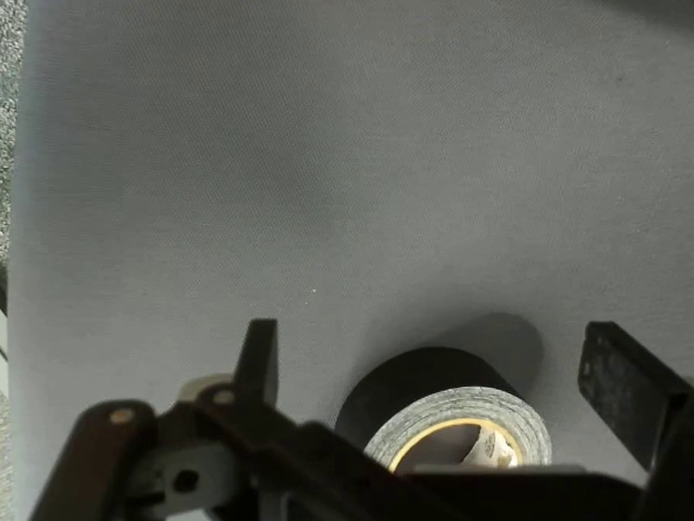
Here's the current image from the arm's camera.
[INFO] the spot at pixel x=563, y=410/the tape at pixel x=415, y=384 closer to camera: the tape at pixel x=415, y=384
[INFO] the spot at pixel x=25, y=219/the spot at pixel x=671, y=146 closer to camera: the spot at pixel x=25, y=219
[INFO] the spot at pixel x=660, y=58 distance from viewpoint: 30.9 centimeters
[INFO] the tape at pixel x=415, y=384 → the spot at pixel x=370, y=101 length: 15.4 centimeters
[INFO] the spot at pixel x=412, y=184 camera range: 30.9 centimeters
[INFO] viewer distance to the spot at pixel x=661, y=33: 30.5 centimeters
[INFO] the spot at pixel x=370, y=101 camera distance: 29.0 centimeters
